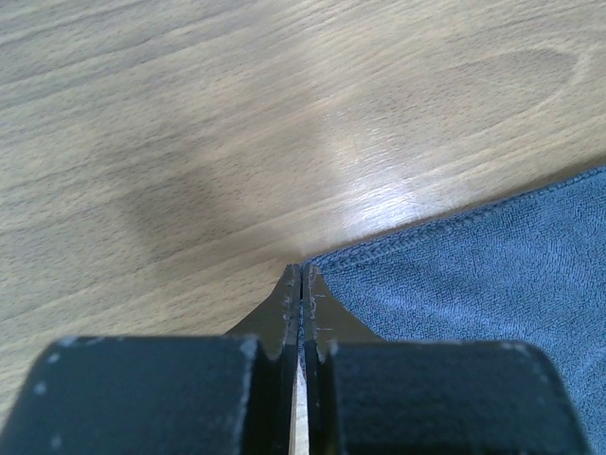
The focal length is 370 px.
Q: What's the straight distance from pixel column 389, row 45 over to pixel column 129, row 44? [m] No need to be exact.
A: approx. 0.10 m
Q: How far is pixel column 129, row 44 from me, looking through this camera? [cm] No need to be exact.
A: approx. 14 cm
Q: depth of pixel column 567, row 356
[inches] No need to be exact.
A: approx. 7 in
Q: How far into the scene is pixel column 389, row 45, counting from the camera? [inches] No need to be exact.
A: approx. 6 in
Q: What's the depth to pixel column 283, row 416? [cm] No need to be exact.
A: approx. 6 cm
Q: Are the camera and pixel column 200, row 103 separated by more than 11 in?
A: no
